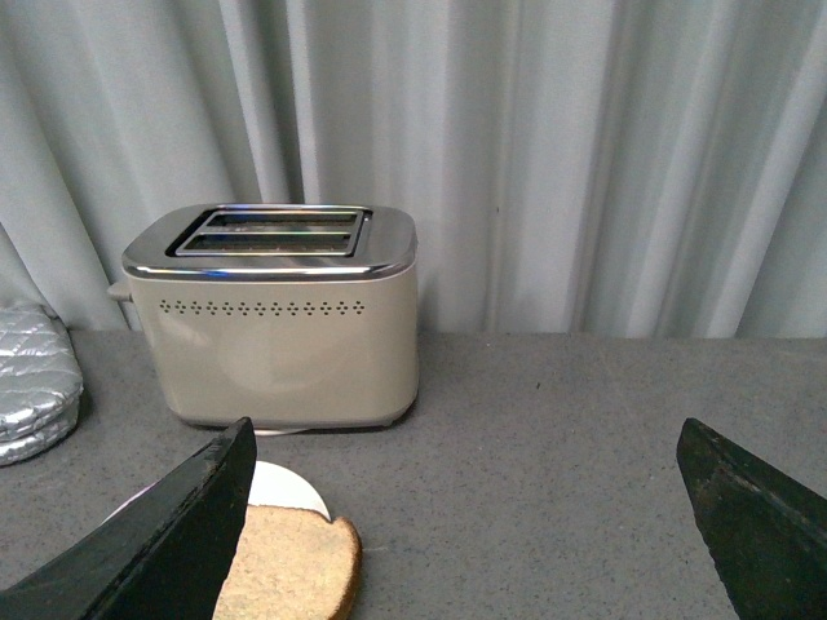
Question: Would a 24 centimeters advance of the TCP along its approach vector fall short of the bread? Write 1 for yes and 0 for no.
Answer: 0

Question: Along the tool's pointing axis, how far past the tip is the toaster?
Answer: About 28.8 centimeters

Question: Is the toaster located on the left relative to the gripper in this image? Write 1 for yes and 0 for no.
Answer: 1

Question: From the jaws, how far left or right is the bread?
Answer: 8.8 centimeters to the left

